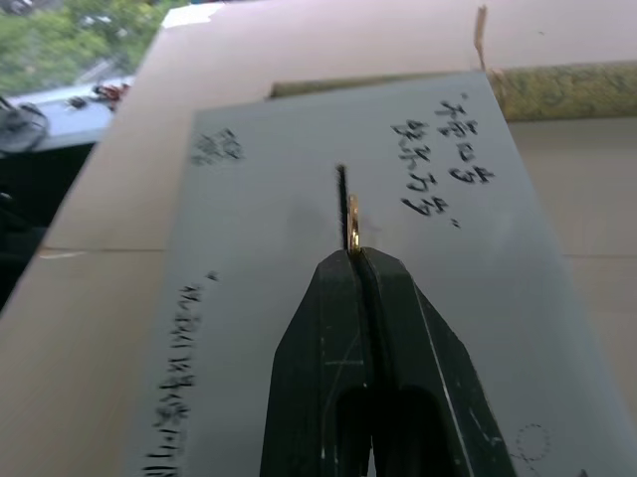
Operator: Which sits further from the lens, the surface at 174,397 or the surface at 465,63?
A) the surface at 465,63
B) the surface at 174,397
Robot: A
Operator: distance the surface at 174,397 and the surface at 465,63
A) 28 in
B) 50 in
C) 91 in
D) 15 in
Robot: D
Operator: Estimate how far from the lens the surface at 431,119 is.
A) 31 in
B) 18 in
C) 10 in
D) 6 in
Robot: D
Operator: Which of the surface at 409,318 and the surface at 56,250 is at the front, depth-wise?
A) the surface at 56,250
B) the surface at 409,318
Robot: B
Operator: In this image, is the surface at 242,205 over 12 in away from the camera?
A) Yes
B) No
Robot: B
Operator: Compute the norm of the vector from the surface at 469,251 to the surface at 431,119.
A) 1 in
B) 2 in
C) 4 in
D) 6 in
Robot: B
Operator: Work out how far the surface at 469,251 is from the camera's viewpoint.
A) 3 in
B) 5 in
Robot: B
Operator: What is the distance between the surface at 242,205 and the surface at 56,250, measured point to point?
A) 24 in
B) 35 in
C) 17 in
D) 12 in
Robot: D
